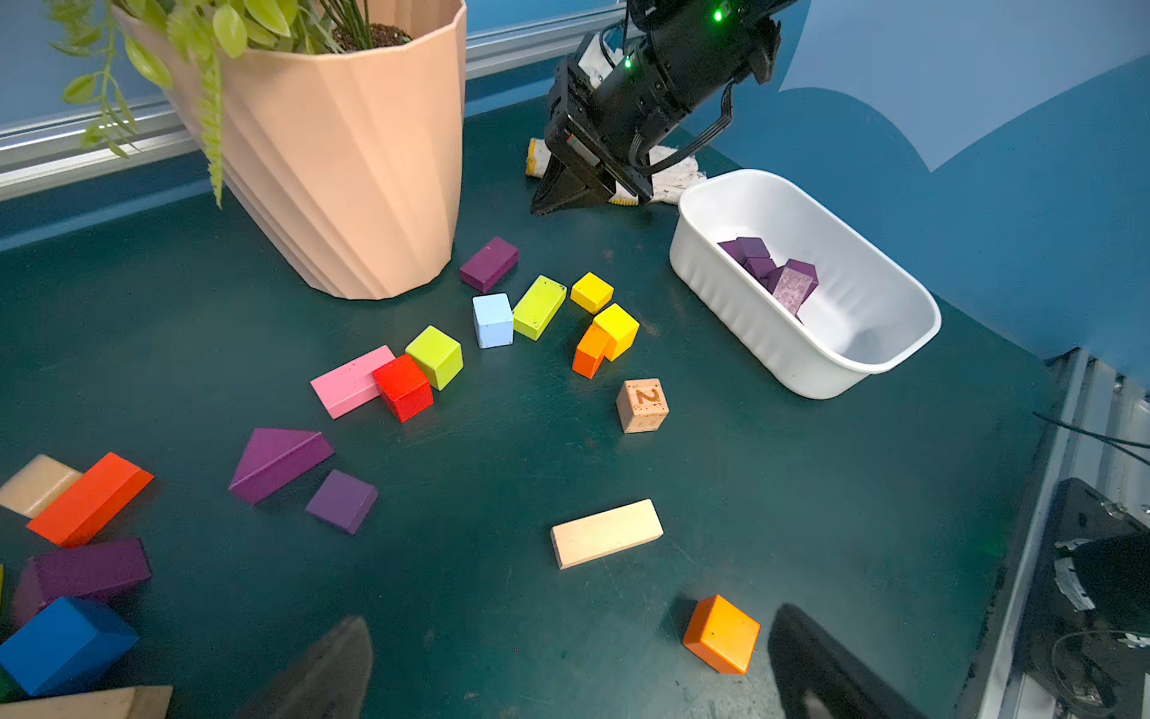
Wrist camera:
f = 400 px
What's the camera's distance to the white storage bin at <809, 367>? 34.2 centimetres
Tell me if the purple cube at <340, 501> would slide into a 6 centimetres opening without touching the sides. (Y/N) Y
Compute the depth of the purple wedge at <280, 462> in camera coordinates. 25.3 centimetres
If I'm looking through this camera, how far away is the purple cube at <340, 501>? 25.5 centimetres
